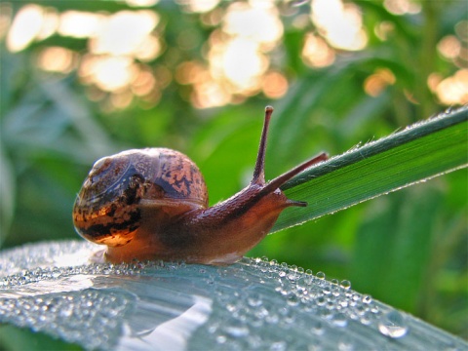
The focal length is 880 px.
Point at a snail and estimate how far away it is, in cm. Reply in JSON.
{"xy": [176, 208], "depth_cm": 10.4}
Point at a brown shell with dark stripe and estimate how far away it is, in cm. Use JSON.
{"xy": [136, 192], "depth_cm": 10.3}
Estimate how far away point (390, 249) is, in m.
0.135
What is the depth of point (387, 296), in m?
0.130
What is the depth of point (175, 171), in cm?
10.4
